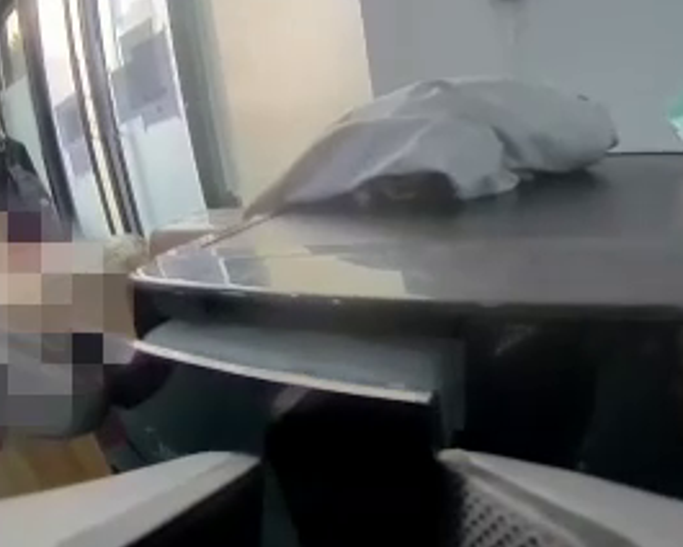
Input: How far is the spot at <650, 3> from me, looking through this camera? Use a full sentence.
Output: The distance from the camera to the spot at <650, 3> is 60.8 centimetres.
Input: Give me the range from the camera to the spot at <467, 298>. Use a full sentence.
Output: In camera coordinates, the spot at <467, 298> has a depth of 12.3 centimetres.
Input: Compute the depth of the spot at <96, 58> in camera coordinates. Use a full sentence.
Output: Seen from the camera, the spot at <96, 58> lies at a depth of 182.6 centimetres.
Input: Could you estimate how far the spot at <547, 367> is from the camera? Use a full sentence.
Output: Relative to the camera, the spot at <547, 367> sits at a depth of 11.0 centimetres.
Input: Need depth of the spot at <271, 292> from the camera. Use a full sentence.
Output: The scene depth at the spot at <271, 292> is 16.0 centimetres.
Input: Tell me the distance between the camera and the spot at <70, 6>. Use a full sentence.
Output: The depth of the spot at <70, 6> is 179.6 centimetres.
